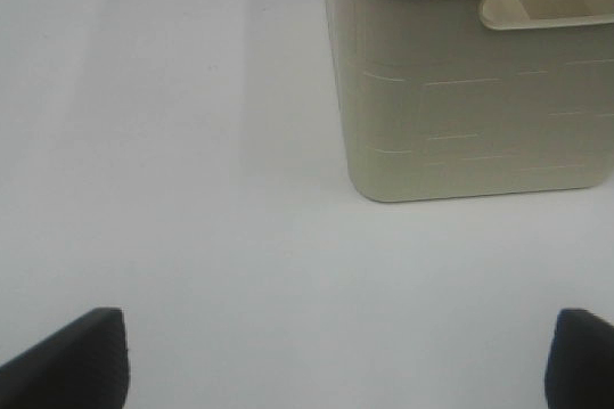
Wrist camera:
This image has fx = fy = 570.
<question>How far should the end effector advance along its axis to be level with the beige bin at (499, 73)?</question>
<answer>Approximately 247 mm.</answer>
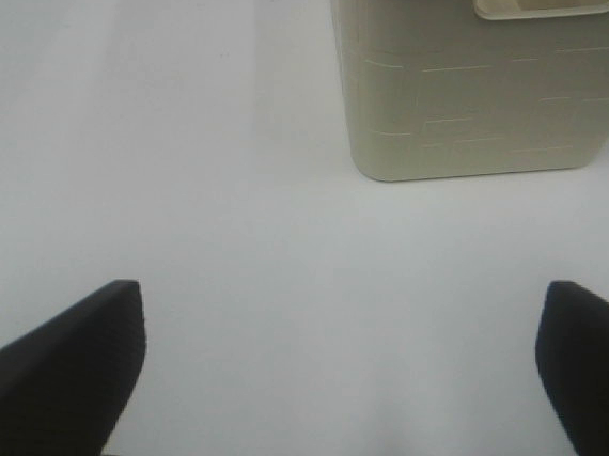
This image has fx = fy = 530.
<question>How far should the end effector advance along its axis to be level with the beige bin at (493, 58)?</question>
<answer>Approximately 245 mm.</answer>
